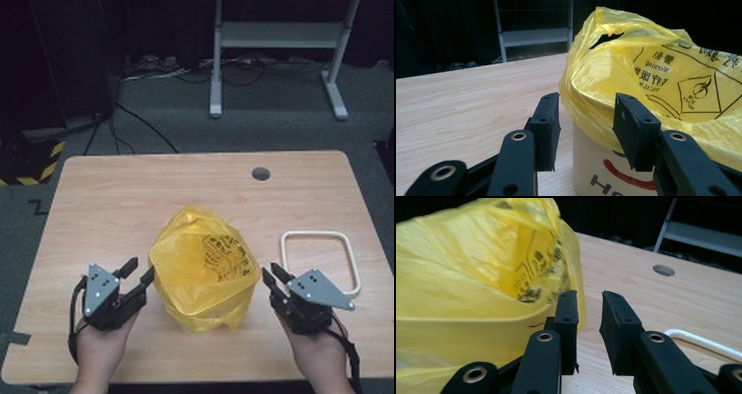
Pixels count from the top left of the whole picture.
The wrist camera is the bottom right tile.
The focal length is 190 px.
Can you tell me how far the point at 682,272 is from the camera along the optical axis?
0.430m

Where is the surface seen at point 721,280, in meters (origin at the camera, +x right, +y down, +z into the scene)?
(0.336, -0.033, 0.414)

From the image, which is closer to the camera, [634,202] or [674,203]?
[674,203]

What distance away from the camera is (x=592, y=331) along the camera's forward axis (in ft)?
0.930

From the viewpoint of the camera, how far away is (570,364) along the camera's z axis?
77mm

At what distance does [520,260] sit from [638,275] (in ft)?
0.921

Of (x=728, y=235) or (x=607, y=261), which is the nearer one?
(x=607, y=261)

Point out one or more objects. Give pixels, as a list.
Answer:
- ring (713, 344)
- bag (451, 276)

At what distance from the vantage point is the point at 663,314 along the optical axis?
0.320 meters

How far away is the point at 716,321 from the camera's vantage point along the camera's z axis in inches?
12.35

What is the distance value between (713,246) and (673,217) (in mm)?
393

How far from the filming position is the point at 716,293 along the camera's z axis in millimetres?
376

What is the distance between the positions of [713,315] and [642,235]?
175.5 centimetres

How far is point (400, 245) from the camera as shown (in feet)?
0.562

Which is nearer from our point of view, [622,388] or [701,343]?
[622,388]

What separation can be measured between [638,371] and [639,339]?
1.3 centimetres

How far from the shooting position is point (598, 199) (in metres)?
1.683

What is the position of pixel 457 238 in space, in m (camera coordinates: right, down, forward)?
(-0.113, -0.059, 0.196)
